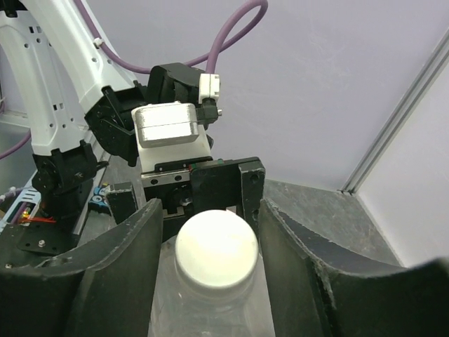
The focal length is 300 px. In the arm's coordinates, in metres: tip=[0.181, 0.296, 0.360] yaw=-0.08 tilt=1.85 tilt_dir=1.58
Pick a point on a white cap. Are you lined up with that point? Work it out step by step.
White cap: at (216, 249)
Going straight down, the gripper lands at: (208, 209)
Error right in the picture ~ 0.006 m
Error up in the picture ~ -0.021 m
Picture right, in the arm's axes = (cos(yaw), sin(yaw)) = (cos(-0.08), sin(-0.08)) = (0.997, -0.080)
Picture up, in the arm's axes = (-sin(yaw), cos(yaw)) = (0.080, 0.997)
Move = error right * picture right + error up * picture up = 0.006 * (0.997, -0.080) + (-0.021) * (0.080, 0.997) = (0.004, -0.021) m
New position = tip + move = (0.181, 0.296) + (0.004, -0.021) = (0.185, 0.275) m
Length of the move = sqrt(0.004**2 + (-0.021)**2) = 0.021 m
Lined up (within 0.02 m)? 0.021 >= 0.02, so no
